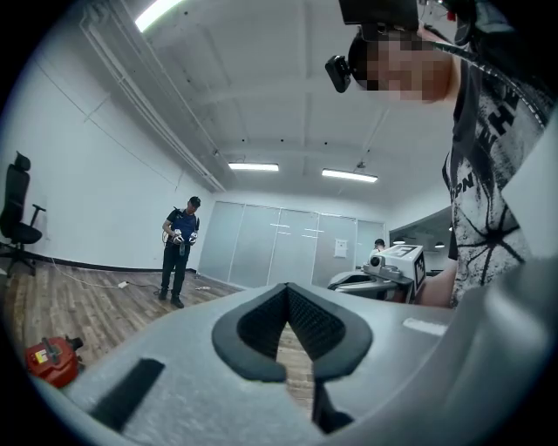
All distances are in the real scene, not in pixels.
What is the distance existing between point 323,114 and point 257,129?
1.561 m

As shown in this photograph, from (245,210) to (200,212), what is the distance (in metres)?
1.509

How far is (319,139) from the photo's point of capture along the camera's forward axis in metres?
2.810

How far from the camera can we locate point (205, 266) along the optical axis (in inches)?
139.44

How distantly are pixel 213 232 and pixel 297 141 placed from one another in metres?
3.570

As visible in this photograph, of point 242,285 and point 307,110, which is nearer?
point 307,110

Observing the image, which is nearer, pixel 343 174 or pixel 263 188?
pixel 343 174

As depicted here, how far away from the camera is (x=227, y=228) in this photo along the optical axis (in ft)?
12.567

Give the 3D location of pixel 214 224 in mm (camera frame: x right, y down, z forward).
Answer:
(-2097, 81, 3938)

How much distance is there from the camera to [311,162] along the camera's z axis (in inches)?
134.58

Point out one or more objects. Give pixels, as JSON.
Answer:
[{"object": "vacuum cleaner", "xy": [49, 361]}]

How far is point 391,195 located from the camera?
3475 mm

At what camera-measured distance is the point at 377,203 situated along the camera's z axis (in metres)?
3.532

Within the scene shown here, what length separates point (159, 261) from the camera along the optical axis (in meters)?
2.568

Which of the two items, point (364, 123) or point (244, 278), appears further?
point (244, 278)

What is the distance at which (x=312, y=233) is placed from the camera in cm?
351.5

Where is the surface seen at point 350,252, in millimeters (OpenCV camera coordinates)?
(1874, 815, 3229)

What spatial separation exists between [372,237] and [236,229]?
394.5 centimetres
